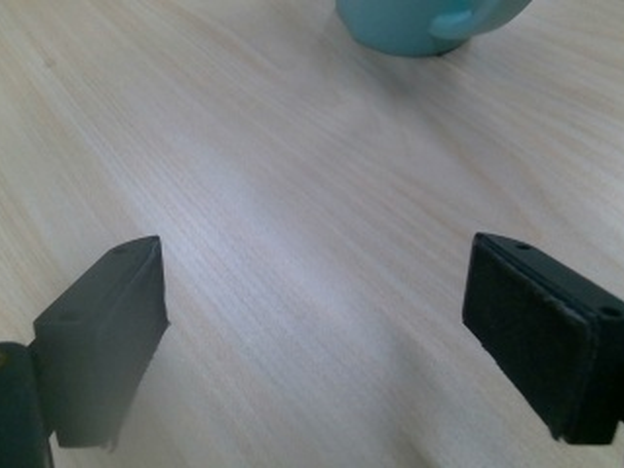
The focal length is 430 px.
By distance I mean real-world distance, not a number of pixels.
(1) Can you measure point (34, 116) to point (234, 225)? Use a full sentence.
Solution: The vector from point (34, 116) to point (234, 225) has a length of 108mm.
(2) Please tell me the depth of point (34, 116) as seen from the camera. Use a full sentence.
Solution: Seen from the camera, point (34, 116) lies at a depth of 175mm.
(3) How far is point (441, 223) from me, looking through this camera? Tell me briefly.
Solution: From the viewpoint of this photo, point (441, 223) is 156mm away.
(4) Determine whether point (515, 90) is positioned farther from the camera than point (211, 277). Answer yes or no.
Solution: yes
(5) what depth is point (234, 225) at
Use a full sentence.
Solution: As far as I can tell, point (234, 225) is 151mm from the camera.
